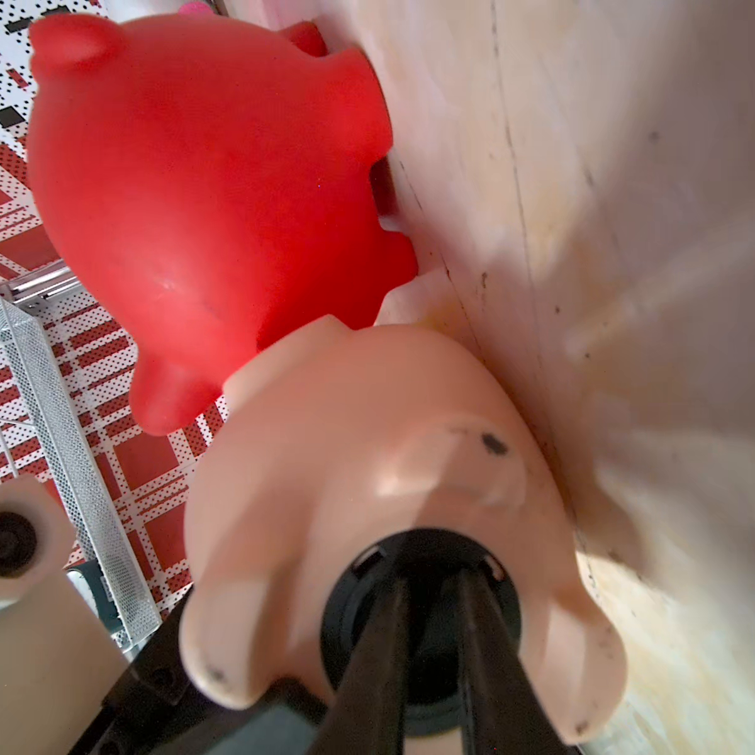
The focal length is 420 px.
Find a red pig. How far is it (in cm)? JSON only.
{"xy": [209, 137], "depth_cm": 10.8}
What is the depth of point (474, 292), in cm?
12.5
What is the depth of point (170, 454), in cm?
62.9
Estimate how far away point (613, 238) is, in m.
0.067
